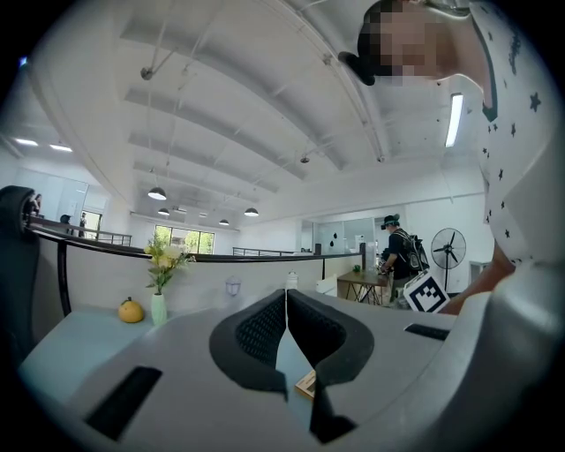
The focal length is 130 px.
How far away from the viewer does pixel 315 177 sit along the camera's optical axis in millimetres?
4384

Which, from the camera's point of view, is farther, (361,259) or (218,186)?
(218,186)

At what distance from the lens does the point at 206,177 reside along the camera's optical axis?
168.33 inches

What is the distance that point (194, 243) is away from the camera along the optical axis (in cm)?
471.6

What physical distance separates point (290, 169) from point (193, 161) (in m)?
2.954

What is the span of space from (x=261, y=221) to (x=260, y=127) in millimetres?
3795

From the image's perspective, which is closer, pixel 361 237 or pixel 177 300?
pixel 177 300

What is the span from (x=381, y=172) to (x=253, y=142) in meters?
3.500

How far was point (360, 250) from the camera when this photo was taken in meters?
3.092

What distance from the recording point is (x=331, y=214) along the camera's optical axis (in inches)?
159.35

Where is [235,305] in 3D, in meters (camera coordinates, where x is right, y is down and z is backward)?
(-0.258, 0.435, -0.629)

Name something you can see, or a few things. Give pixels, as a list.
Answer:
- calculator [306,384]

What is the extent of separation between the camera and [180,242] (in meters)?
4.503

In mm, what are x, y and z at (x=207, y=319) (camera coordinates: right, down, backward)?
(-316, 400, -445)

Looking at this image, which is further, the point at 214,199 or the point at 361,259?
the point at 214,199

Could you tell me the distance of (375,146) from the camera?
241.2 centimetres

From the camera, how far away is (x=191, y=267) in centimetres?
52.3

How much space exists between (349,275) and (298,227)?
330.3cm
